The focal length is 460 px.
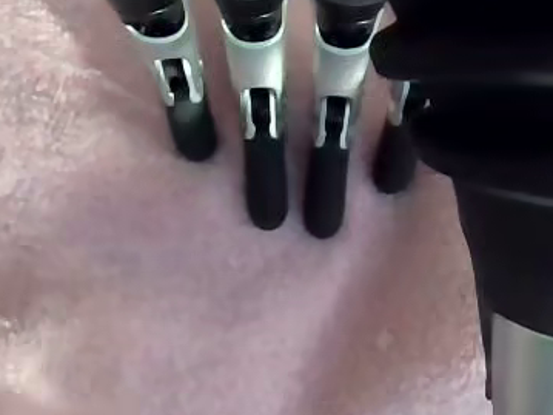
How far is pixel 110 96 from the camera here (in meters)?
0.194

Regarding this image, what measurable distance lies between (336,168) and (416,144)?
80 millimetres

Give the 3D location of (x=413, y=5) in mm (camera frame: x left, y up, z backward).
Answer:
(-21, 31, -71)

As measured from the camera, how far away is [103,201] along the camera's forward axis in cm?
19.5

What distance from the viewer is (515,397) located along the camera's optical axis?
0.248 ft

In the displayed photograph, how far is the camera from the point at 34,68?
7.47 inches

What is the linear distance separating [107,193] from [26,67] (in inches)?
2.23

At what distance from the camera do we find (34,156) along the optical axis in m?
0.196

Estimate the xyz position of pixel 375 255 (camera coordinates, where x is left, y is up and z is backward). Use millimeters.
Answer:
(-40, -20, -184)

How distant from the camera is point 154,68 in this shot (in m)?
0.153

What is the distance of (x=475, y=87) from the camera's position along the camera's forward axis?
0.063 m

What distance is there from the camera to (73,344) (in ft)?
0.650
